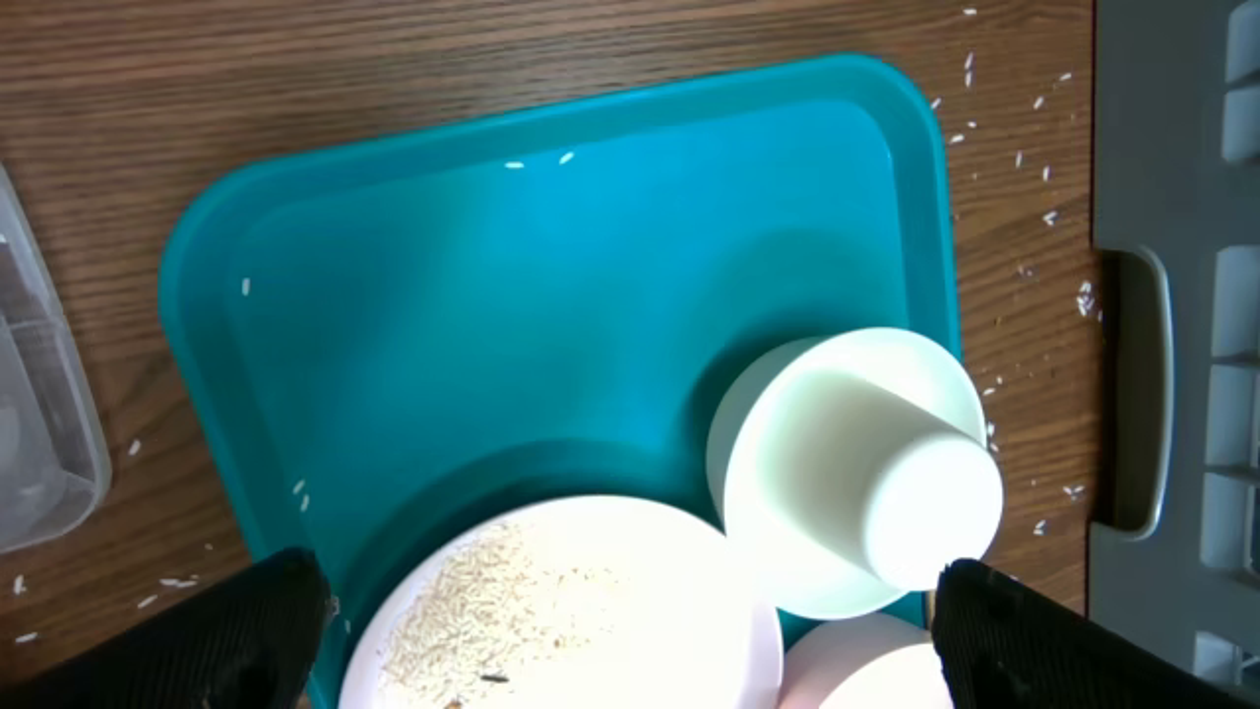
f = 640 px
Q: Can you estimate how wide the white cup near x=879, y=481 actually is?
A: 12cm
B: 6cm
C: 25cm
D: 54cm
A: B: 6cm
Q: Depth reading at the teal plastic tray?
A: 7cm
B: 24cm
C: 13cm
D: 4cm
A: B: 24cm
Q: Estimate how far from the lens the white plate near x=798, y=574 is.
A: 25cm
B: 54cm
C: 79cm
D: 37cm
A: A: 25cm
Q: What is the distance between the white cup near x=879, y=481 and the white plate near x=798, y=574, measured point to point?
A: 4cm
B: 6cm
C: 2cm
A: B: 6cm
